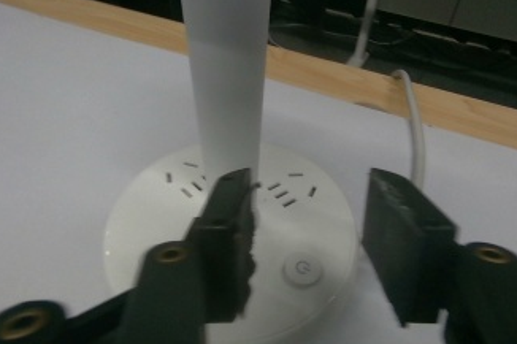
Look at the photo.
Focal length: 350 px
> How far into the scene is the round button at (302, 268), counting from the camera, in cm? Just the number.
14.4
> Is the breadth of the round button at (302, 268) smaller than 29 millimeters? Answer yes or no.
yes
